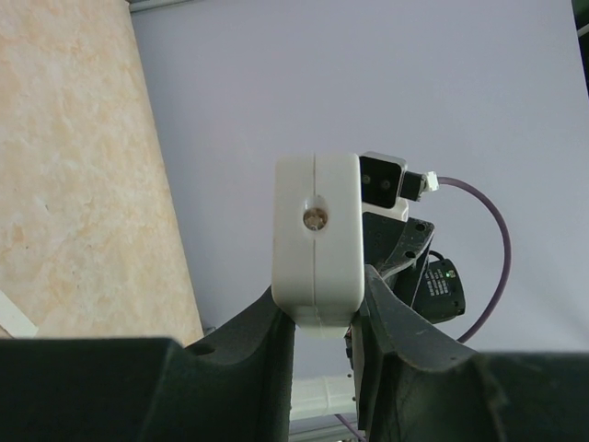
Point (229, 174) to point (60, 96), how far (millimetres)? 397 mm.
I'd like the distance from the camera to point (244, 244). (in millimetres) 913 mm.
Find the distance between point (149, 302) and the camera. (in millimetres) 667 mm.
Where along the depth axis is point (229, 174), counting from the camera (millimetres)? 901 mm.
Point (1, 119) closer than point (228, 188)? Yes.
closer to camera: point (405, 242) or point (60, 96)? Point (405, 242).
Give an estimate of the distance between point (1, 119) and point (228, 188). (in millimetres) 494 mm.
